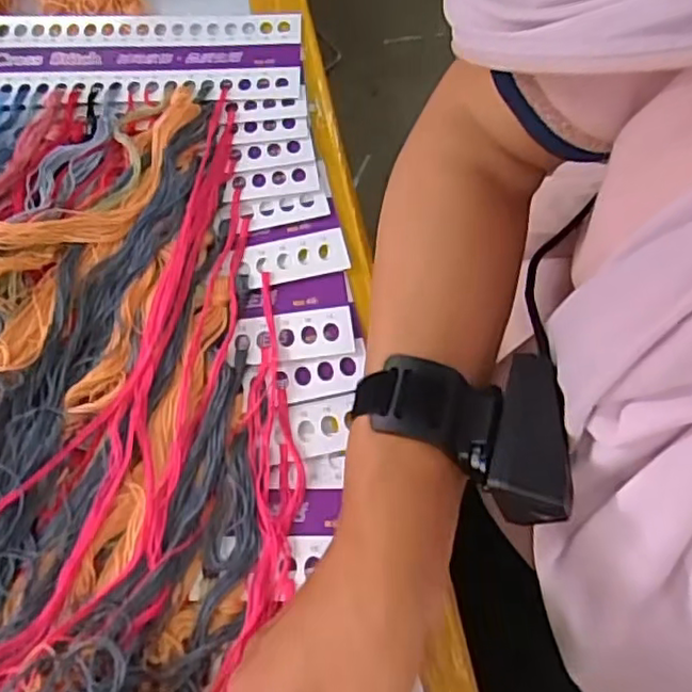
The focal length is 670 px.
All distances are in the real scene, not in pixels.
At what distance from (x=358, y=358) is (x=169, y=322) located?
11.4cm

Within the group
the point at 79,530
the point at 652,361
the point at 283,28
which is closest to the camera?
the point at 652,361

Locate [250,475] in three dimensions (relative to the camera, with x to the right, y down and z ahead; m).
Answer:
(-0.054, 0.068, 0.373)

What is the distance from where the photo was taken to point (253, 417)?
1.256 ft

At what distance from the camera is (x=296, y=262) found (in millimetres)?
420

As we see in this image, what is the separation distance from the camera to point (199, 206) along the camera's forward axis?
16.56 inches

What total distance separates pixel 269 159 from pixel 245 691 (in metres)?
0.308

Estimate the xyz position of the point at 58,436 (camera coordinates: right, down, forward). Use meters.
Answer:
(-0.157, 0.047, 0.363)

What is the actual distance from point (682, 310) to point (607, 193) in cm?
8.9

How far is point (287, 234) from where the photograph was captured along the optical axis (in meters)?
0.428

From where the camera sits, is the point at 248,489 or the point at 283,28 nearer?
the point at 248,489

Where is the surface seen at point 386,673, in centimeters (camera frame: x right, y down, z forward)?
(1.4, 11.9, 26.7)

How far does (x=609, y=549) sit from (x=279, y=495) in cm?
16.4

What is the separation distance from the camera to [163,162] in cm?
42.5

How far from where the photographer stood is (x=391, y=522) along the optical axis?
284 millimetres

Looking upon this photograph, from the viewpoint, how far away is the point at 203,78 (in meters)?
0.463

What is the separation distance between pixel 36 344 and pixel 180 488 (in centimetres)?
12.0

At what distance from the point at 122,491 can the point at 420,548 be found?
0.165 meters

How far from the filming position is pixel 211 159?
439 millimetres

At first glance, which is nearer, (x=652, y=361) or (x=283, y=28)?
(x=652, y=361)

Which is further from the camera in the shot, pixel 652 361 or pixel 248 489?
pixel 248 489

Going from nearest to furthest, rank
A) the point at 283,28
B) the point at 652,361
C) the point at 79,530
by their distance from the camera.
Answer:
the point at 652,361
the point at 79,530
the point at 283,28

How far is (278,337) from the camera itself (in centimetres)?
40.5
